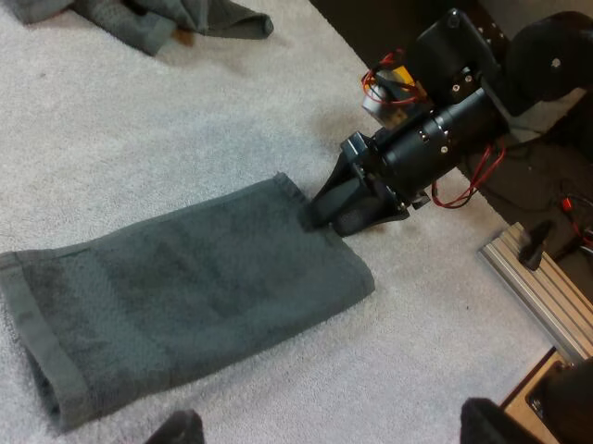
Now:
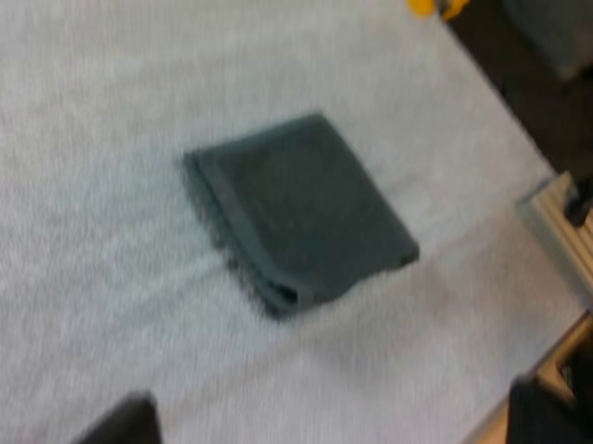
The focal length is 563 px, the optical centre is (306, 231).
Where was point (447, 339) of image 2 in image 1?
[415, 375]
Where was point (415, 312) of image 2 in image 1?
[383, 351]
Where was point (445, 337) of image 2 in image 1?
[413, 373]
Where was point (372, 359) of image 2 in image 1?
[343, 395]
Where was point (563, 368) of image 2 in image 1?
[533, 402]
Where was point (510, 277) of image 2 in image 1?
[472, 317]
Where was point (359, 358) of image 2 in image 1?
[332, 394]
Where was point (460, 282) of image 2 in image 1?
[425, 323]
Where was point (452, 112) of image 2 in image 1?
hidden
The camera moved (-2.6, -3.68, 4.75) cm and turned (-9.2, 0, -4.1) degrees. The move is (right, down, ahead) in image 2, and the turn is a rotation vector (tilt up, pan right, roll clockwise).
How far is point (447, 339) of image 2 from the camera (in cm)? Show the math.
Same point in image 1: (415, 375)
Lens distortion: small
Without the rotation = (415, 375) rotated by (9.2, 0, 4.1) degrees = (405, 289)
Parallax in y = 289 - 339 = -50 px
Pixels from centre = 289 - 231 = 58 px
Depth = (focal length × move down - pixels from centre × move ahead) / parallax = (563 × (-3.68) - 58 × 4.75) / (-50) = (-2071.84 - 275.5) / (-50) = -2347.34 / (-50) = 46.9 cm
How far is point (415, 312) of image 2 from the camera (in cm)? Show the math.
Same point in image 1: (383, 351)
Lens distortion: small
Without the rotation = (383, 351) rotated by (9.2, 0, 4.1) degrees = (376, 264)
Parallax in y = 264 - 312 = -48 px
Pixels from centre = 264 - 231 = 33 px
Depth = (focal length × move down - pixels from centre × move ahead) / parallax = (563 × (-3.68) - 33 × 4.75) / (-48) = (-2071.84 - 156.75) / (-48) = -2228.59 / (-48) = 46.4 cm
